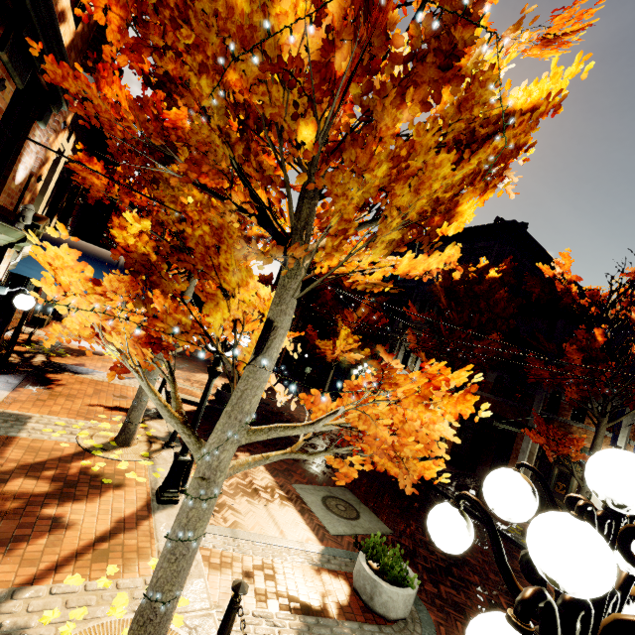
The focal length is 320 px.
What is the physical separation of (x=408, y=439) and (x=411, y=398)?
1.56 feet

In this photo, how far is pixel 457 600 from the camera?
20.8 ft

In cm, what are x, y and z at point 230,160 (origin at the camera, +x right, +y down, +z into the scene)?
(-86, -156, 314)

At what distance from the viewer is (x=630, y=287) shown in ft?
35.5

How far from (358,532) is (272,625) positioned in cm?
379

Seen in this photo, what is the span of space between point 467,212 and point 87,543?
6.62 m

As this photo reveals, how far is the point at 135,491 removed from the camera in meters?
5.99

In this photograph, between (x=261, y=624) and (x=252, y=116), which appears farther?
(x=261, y=624)

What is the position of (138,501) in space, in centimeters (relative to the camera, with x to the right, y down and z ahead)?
(-324, 333, 575)

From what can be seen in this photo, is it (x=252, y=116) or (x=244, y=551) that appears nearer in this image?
(x=252, y=116)

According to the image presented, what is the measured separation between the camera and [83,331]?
8.84ft

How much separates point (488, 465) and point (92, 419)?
2201cm

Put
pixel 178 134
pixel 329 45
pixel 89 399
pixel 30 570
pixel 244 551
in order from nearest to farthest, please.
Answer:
pixel 329 45, pixel 178 134, pixel 30 570, pixel 244 551, pixel 89 399

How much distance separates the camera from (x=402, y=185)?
8.64ft

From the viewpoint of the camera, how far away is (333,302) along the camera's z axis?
21922mm

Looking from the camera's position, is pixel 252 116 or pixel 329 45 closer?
pixel 329 45

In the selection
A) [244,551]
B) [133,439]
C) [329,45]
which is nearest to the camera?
[329,45]

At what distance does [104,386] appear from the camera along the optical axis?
10.8 m

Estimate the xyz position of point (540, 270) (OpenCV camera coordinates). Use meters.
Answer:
(14.79, -3.13, 21.08)

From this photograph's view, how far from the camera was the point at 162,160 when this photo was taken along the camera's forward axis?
6.88 meters

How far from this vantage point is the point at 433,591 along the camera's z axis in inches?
250

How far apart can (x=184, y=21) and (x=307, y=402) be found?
12.8 ft

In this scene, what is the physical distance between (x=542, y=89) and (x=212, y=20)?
313cm
